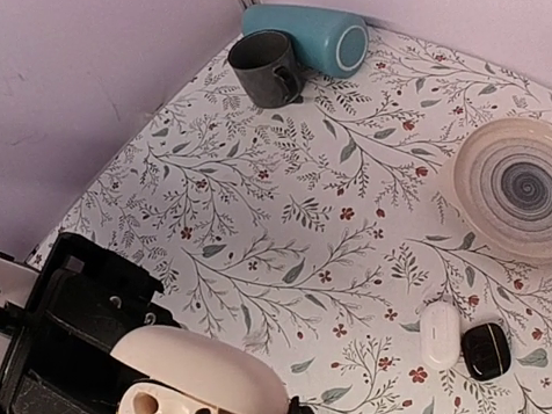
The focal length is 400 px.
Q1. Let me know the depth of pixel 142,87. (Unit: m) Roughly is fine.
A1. 0.69 metres

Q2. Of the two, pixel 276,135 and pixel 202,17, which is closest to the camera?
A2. pixel 276,135

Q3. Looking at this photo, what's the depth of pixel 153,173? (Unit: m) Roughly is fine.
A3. 0.59 metres

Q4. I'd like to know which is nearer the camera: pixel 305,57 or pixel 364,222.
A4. pixel 364,222

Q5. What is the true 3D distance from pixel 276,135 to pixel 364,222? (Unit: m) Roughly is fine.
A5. 0.19 metres

